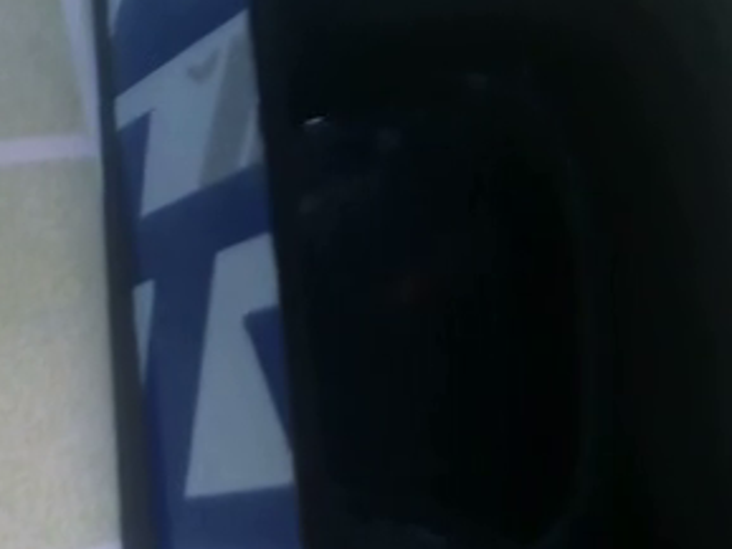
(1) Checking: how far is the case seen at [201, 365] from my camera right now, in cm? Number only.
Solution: 16.6
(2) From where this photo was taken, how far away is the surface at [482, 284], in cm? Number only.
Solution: 20.0
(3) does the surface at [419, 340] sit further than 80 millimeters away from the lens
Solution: yes
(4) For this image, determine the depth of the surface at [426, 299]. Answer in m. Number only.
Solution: 0.196
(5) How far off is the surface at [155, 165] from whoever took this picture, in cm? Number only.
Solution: 17.9
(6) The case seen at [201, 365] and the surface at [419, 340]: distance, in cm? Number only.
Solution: 3.8
